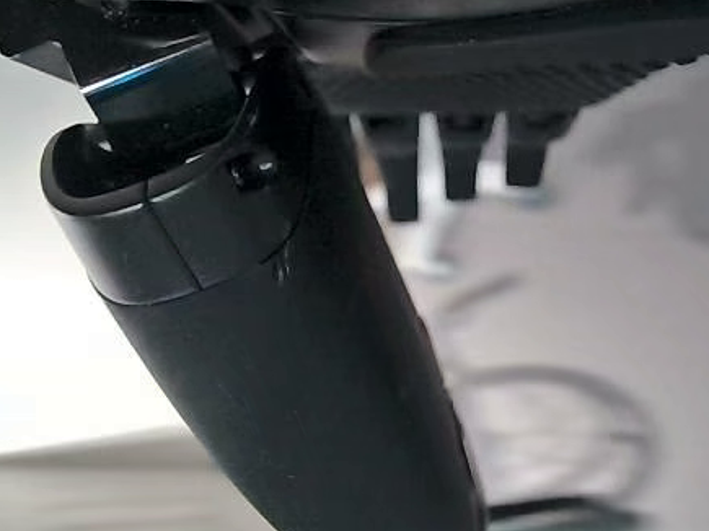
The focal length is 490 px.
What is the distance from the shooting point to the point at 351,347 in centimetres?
8.4

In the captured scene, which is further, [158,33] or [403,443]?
[403,443]

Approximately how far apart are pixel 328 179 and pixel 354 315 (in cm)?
2.2

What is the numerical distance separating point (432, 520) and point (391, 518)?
0.117ft

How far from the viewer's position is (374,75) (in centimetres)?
6.3

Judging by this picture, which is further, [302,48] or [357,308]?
[357,308]

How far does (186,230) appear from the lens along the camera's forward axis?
0.228ft

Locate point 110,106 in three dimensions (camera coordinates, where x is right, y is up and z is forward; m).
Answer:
(-0.030, 0.020, 0.065)

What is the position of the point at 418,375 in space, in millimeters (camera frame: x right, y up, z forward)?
(13, -23, 101)

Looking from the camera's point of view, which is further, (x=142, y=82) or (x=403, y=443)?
(x=403, y=443)

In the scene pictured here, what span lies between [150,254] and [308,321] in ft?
0.08

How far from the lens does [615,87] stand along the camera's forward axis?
0.204ft

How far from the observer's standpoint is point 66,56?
63mm

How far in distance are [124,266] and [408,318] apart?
0.05 meters

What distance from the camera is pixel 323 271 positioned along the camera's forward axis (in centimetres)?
7.6

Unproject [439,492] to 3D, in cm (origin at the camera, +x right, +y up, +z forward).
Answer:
(2.9, -7.8, 16.5)

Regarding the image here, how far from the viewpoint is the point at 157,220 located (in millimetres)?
70

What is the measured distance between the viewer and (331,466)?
9.6cm

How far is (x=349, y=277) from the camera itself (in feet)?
0.26

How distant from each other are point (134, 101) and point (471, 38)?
4.1 centimetres

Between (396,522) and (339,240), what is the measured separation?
105 mm
